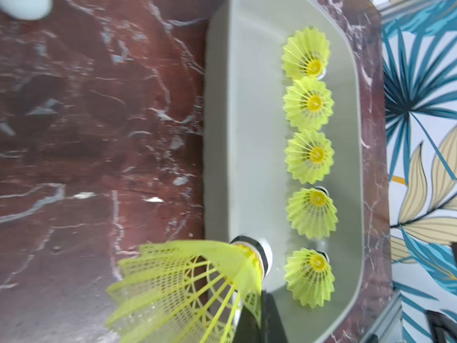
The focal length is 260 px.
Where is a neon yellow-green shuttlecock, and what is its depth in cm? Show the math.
Position in the image: (308, 271)
Endpoints: (287, 286), (331, 271)
Apparent span = √((331 - 287)² + (286 - 271)²) = 46 px
True span ≈ 6.0 cm
Distance = focal length × true span / apparent span = 260 × 6.0 / 46 = 33.9 cm
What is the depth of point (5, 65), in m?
0.15
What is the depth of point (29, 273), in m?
0.15
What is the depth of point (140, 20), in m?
0.21
